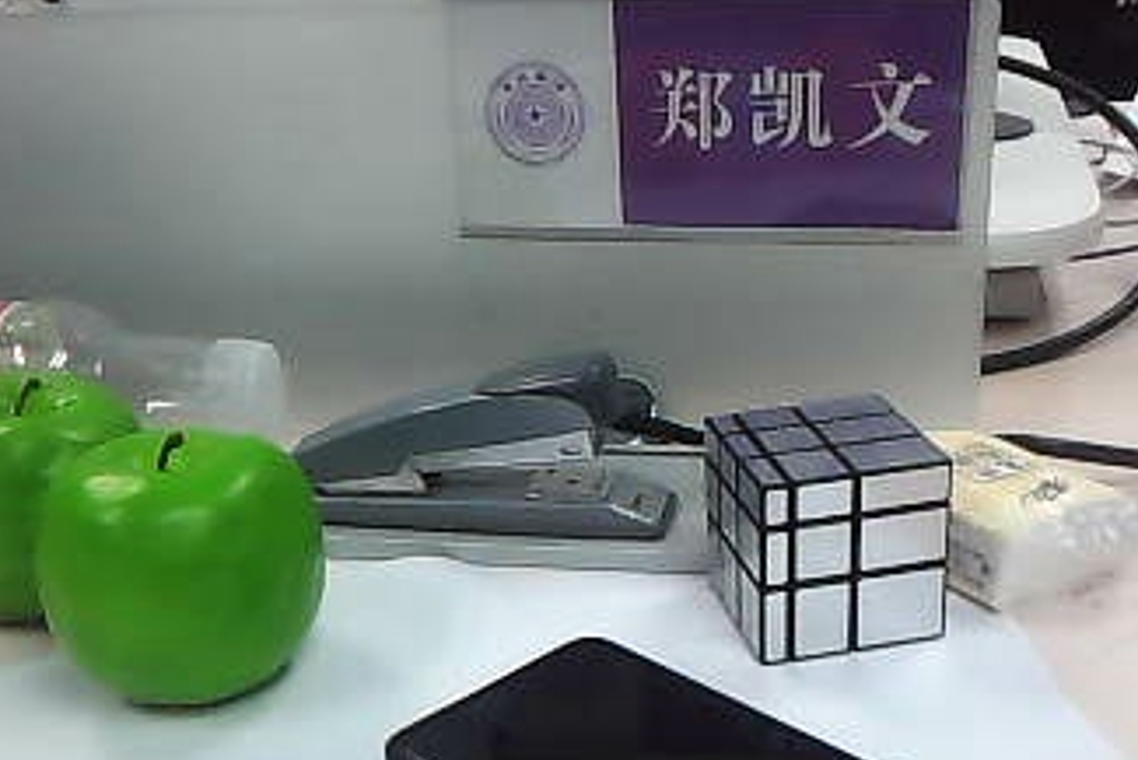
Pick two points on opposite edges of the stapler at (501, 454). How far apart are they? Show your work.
True size ≈ 6.3 cm
Endpoints: (498, 562), (505, 373)
Size in the image = √((505 − 498)² + (562 − 373)²) = 189 px
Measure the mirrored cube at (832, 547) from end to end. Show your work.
True size ≈ 7.7 cm
Endpoints: (824, 402), (839, 654)
Size in the image = √((839 − 824)² + (654 − 402)²) = 252 px
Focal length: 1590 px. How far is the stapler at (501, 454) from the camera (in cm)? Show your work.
Depth = focal length × true size ÷ size in the image = 1590 × 6.3 ÷ 189 = 53.0 cm
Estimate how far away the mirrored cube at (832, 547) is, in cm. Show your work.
Depth = focal length × true size ÷ size in the image = 1590 × 7.7 ÷ 252 = 48.6 cm
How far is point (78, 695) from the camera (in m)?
0.470
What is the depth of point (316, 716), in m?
0.453
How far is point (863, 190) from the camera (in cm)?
55.8
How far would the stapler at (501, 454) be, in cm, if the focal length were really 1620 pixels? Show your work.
Depth = focal length × true size ÷ size in the image = 1620 × 6.3 ÷ 189 = 54.0 cm
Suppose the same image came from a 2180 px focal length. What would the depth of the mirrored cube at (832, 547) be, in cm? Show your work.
Depth = focal length × true size ÷ size in the image = 2180 × 7.7 ÷ 252 = 66.6 cm
